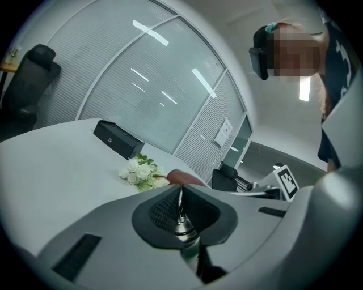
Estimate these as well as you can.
Please tell me the depth of the black box near (117, 139) as seen from the camera. Answer in cm. -> 34.2 centimetres from the camera.
Depth check: is point (253, 124) in front of point (216, 142) from the camera's point of view? Return a boolean. -> false
Measure how far the black box near (117, 139) and point (245, 143) are from each other. Answer in cm. -> Best guess: 288.4 centimetres.
How far from the camera would you say point (246, 135) is in cm? -> It's roughly 212.2 centimetres from the lens.
Give the depth of point (103, 136) relative to the camera. Answer in cm. -> Roughly 33.2 centimetres.
I'm trying to figure out if point (125, 80) or point (245, 143) is closer to the camera. Which? -> That's point (125, 80).
Between point (192, 199) and point (216, 142), what's the distance in cm? -> approx 147.6 centimetres
